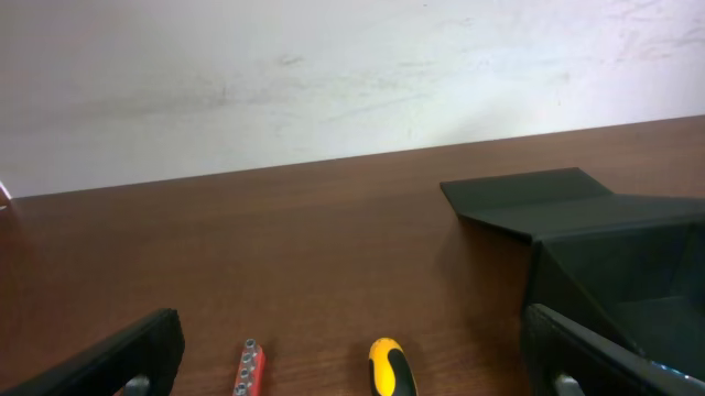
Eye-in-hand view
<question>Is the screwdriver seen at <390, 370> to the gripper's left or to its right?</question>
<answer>right</answer>
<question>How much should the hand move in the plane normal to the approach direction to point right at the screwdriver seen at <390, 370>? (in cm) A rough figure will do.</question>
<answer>3cm to the right / 14cm down</answer>
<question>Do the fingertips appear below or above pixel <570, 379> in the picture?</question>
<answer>above</answer>
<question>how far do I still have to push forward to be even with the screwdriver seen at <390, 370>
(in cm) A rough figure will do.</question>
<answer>9cm</answer>
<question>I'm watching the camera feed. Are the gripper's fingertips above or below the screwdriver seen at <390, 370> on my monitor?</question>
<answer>above</answer>
